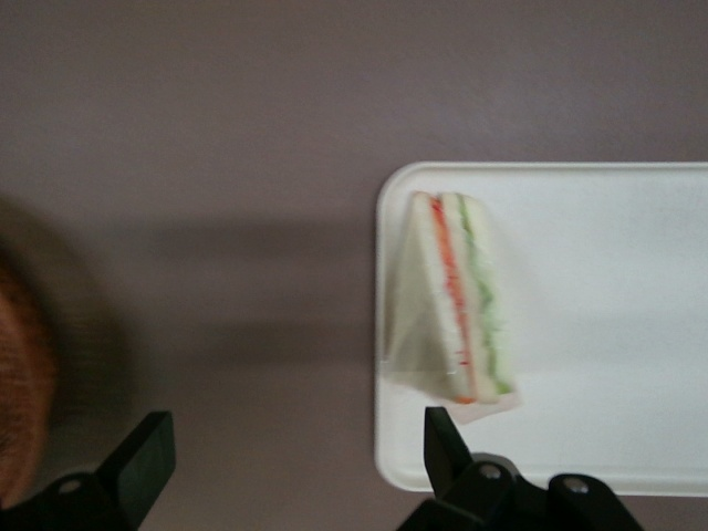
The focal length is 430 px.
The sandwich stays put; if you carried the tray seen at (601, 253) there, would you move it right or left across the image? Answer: left
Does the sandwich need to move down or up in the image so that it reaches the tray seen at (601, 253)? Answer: up
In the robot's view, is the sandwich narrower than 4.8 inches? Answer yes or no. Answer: yes
